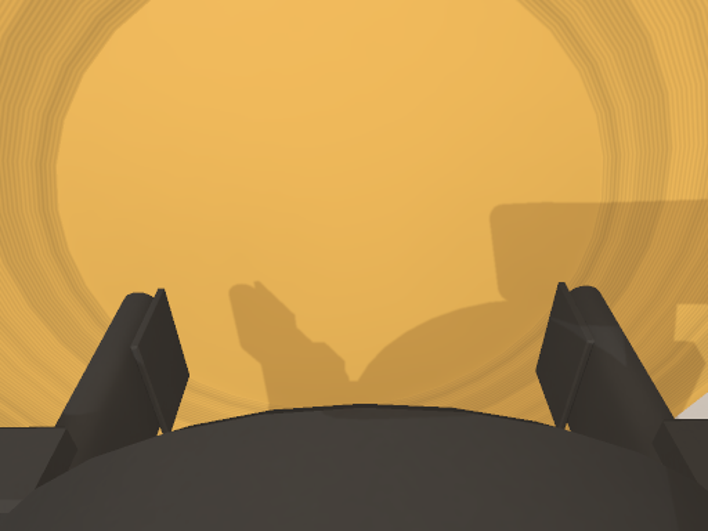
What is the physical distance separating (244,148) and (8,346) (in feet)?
0.246

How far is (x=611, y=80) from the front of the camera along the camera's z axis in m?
0.103

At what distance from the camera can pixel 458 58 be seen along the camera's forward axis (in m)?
0.100

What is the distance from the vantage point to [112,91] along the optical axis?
0.100 metres

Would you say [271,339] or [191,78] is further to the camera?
[271,339]

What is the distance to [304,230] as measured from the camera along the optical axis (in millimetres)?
121

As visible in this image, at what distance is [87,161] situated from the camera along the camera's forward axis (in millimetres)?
108

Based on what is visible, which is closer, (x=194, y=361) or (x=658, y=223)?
(x=658, y=223)

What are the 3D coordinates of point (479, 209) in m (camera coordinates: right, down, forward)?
(0.028, -0.013, 0.121)

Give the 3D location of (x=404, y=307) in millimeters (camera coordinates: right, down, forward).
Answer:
(13, 11, 138)

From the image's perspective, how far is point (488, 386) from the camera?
155mm

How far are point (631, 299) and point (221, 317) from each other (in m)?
0.103

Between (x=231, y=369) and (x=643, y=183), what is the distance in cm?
11.2

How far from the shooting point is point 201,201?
4.53 inches

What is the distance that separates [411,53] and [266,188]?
0.132 ft

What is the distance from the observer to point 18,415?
0.135m

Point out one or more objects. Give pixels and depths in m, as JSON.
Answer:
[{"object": "plate", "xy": [350, 194], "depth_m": 0.116}]

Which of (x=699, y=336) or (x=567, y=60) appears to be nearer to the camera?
(x=567, y=60)
